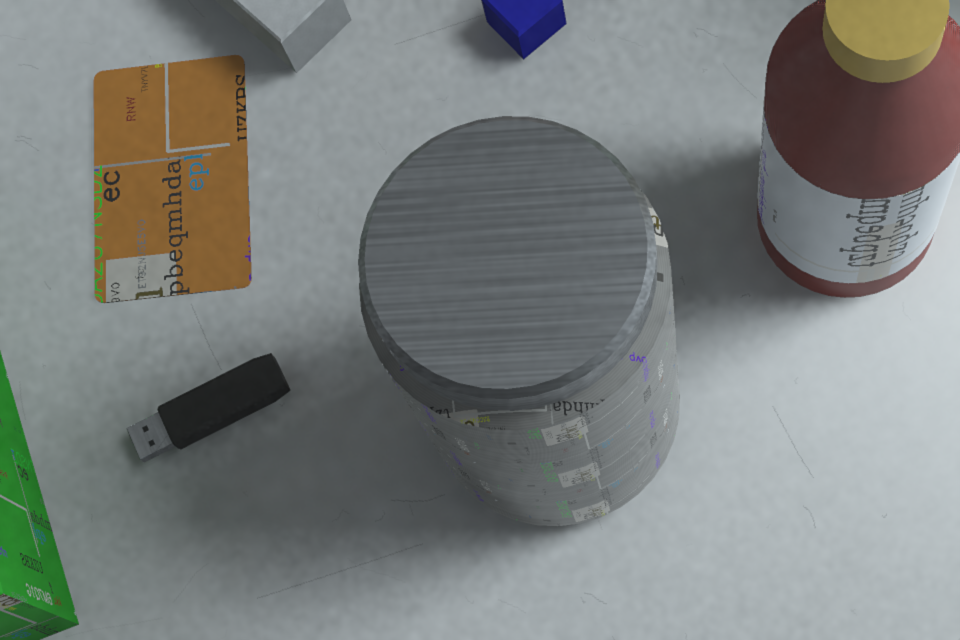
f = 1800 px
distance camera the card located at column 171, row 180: 61.6 cm.
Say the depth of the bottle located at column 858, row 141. 47.1 cm.
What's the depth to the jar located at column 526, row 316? 42.8 cm.
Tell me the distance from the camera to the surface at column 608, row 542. 56.2 cm.
